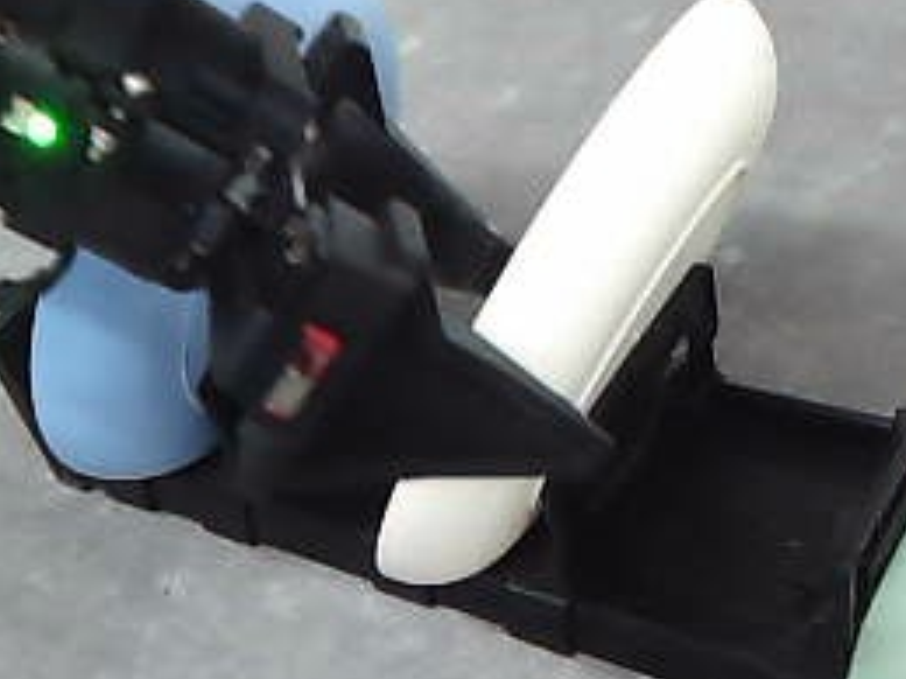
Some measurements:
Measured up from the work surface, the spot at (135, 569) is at 0.0 cm.
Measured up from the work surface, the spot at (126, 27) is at 24.9 cm.
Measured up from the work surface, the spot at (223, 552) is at 0.0 cm.
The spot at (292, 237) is 20.0 cm above the work surface.
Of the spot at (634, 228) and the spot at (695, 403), the spot at (634, 228) is higher.
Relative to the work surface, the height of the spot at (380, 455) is 13.8 cm.
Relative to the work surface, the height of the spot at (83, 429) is 8.7 cm.
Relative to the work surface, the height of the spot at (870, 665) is 3.1 cm.
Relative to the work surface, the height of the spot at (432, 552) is 8.3 cm.
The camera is 41.0 cm above the work surface.
